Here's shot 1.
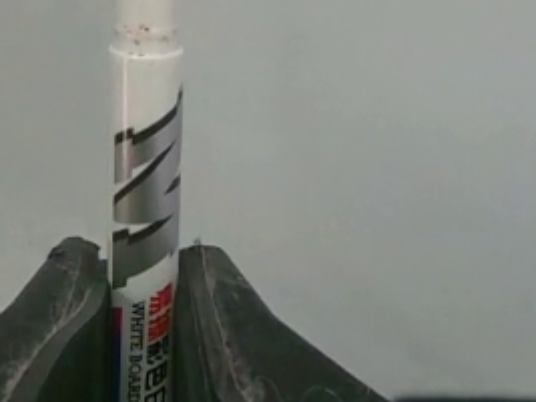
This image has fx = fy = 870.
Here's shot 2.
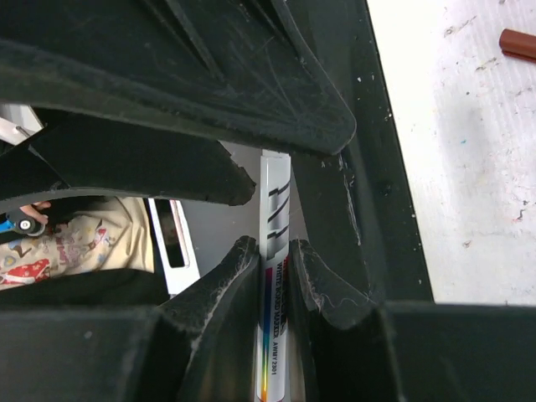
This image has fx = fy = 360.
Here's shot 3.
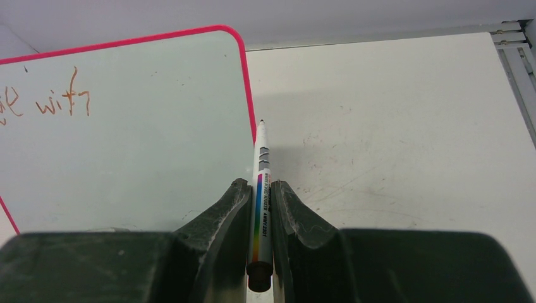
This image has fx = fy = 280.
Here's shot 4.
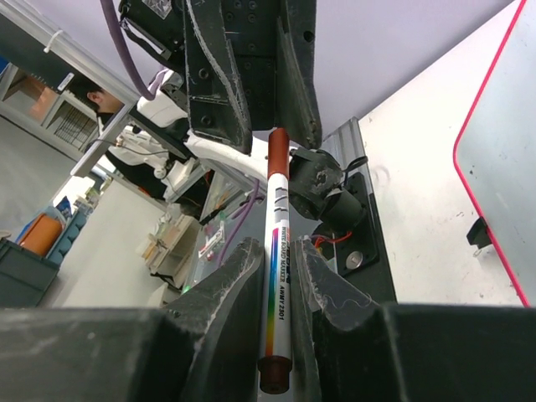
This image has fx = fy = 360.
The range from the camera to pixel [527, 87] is three hundred two millimetres.
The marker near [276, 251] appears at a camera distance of one hundred thirty-seven millimetres.
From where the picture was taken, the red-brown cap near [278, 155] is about one hundred ninety-one millimetres away.
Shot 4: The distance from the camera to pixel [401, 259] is four hundred seventy millimetres.
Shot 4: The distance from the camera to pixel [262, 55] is two hundred forty-six millimetres.
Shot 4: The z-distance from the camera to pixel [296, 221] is seven hundred thirteen millimetres.
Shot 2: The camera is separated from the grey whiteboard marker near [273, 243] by one hundred twenty-four millimetres.
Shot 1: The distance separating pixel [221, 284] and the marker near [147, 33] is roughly thirty-four millimetres.
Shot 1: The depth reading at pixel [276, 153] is two hundred fifty-six millimetres.
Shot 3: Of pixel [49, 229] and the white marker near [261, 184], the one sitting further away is pixel [49, 229].
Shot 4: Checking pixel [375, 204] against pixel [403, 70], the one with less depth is pixel [375, 204].
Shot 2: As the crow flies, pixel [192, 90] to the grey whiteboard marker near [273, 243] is sixty-three millimetres.
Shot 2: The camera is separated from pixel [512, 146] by two hundred thirty-seven millimetres.
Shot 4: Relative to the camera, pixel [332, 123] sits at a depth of seven hundred ninety-eight millimetres.
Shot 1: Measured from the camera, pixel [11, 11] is two hundred sixty-eight millimetres away.
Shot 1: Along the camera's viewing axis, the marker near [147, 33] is one hundred twelve millimetres out.
